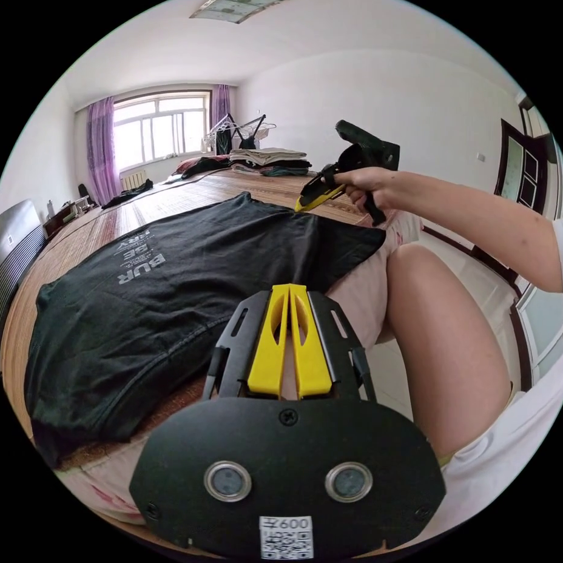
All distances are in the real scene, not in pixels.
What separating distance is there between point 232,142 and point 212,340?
388.0cm

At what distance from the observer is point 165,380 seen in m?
0.130

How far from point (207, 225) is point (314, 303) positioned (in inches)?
16.63

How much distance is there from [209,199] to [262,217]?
34.7cm

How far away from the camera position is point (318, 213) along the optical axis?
49.2 centimetres

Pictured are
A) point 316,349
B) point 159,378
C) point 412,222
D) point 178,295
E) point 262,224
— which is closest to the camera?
point 316,349

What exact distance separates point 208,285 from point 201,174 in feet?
4.671

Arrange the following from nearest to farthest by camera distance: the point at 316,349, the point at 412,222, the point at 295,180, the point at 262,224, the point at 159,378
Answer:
1. the point at 316,349
2. the point at 159,378
3. the point at 262,224
4. the point at 412,222
5. the point at 295,180

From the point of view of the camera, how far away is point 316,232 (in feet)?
1.217

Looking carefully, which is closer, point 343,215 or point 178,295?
point 178,295

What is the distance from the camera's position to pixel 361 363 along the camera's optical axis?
6.8 cm

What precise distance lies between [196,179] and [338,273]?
1319 millimetres

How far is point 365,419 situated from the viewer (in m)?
0.041

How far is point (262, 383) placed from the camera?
61mm

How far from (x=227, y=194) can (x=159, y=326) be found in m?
0.681

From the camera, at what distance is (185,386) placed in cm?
13.7

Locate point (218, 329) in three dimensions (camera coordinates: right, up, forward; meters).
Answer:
(-0.071, -0.052, 0.180)

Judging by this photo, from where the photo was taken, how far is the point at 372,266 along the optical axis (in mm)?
295

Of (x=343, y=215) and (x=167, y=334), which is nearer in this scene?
(x=167, y=334)

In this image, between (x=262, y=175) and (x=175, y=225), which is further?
(x=262, y=175)

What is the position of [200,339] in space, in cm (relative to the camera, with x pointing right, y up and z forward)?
(-8.8, -6.1, 16.6)

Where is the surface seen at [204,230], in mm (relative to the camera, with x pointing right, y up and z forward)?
(-198, 132, 405)

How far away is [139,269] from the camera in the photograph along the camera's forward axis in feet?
0.890
